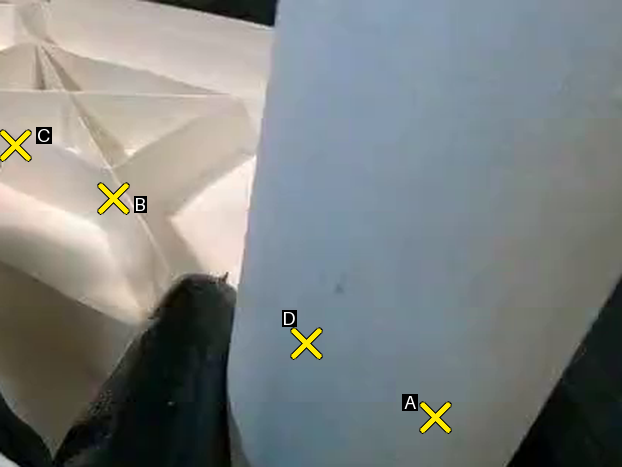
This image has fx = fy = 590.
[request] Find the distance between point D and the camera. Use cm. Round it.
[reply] 6 centimetres.
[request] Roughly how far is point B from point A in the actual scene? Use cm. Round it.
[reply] 31 centimetres.
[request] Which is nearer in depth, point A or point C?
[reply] Point A.
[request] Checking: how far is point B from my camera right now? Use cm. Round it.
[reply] 34 centimetres.
